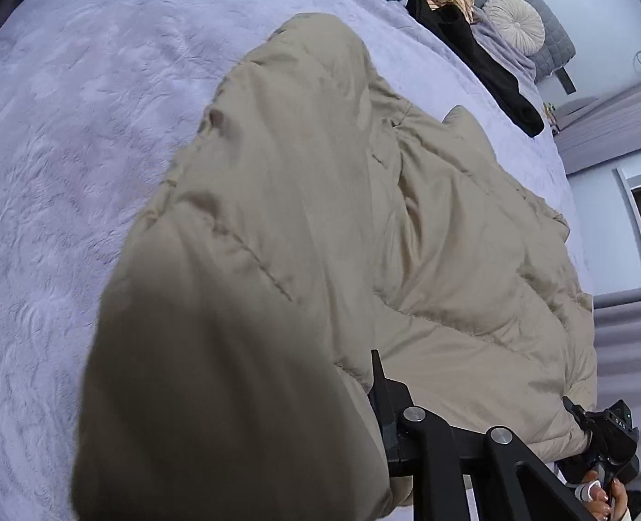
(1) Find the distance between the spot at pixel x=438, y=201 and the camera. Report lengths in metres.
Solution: It's 0.15m away.
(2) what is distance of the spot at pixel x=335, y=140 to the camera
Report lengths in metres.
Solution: Somewhere near 0.13m.
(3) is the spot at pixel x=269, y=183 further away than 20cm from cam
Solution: no
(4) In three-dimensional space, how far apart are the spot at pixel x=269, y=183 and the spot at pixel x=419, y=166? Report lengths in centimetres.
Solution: About 10cm.
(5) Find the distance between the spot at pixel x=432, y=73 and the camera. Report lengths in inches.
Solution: Close to 15in.
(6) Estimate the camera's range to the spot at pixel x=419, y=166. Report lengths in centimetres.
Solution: Somewhere near 16cm.
